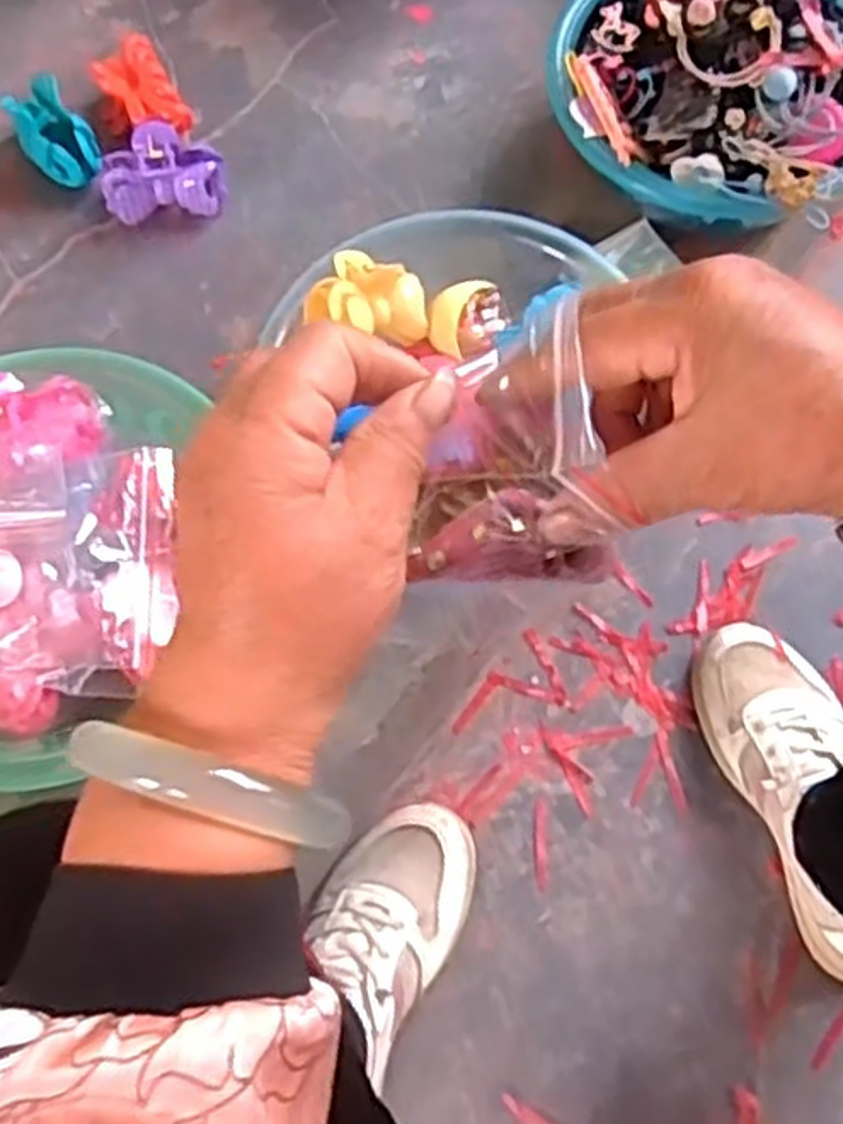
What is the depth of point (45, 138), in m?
0.702
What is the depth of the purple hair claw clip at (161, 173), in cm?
71.9
